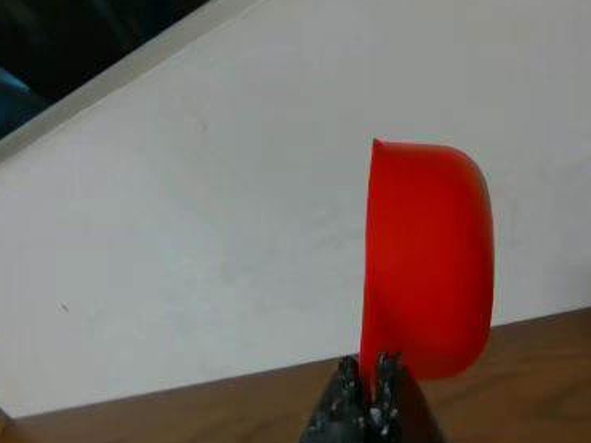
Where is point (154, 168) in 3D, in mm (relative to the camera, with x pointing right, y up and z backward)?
(-138, 53, -540)

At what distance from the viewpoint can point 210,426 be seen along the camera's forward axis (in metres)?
0.61

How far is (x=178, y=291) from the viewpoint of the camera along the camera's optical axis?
0.62 metres

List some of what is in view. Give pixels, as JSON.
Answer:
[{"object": "scoop", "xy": [430, 255]}]

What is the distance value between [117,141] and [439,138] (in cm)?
31.7

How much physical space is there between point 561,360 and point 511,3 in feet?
0.94

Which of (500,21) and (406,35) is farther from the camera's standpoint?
(406,35)

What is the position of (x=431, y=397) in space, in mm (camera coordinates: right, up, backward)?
(124, -160, -457)

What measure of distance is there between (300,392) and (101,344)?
1.041 feet

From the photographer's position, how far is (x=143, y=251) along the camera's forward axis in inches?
24.08

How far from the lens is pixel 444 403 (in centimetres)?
44.2

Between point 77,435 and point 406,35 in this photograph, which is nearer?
point 406,35

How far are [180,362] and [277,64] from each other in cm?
43.2

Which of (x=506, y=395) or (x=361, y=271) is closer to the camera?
(x=506, y=395)

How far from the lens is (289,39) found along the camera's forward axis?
0.42m

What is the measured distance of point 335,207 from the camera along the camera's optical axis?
483 millimetres

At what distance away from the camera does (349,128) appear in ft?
1.44

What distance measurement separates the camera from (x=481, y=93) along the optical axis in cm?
38.3
